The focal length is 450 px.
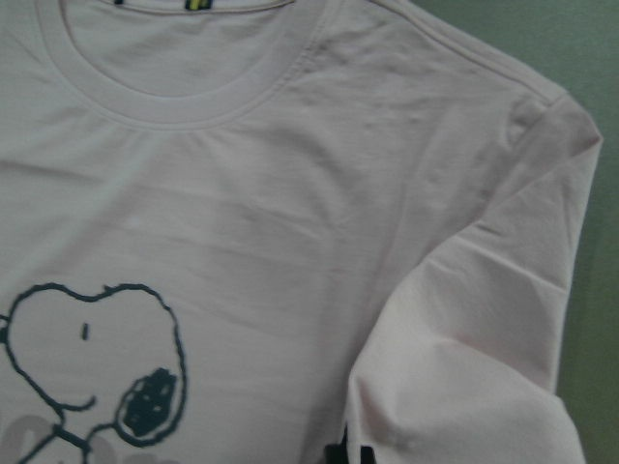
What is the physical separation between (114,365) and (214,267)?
0.074m

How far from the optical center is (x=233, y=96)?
0.808 feet

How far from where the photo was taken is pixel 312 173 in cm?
23.1

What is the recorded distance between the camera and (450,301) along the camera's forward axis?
0.670ft

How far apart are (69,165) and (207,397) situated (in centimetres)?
15.3

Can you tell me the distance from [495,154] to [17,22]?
29.7 centimetres

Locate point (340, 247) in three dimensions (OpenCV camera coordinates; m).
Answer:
(0.015, 0.009, 0.223)

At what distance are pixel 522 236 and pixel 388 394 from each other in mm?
94

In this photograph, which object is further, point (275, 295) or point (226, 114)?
point (226, 114)

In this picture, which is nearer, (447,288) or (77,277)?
(447,288)

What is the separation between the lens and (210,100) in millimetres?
248

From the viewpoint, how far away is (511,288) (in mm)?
199

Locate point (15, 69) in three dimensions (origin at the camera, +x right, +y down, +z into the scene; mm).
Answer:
(-182, -100, 275)

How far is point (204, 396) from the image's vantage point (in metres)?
0.223

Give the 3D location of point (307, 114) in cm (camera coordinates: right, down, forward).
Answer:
(-0.2, -6.1, 23.7)

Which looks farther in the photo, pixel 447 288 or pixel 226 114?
pixel 226 114

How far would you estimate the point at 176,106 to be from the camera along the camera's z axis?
25.1cm

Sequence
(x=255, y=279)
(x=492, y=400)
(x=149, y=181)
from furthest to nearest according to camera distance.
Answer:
(x=149, y=181)
(x=255, y=279)
(x=492, y=400)

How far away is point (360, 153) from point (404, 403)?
120 millimetres

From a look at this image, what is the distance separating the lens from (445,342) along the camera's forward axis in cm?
20.2

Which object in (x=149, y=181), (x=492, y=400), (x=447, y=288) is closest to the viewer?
(x=492, y=400)

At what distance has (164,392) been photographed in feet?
0.743

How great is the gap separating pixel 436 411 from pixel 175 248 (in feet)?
0.490
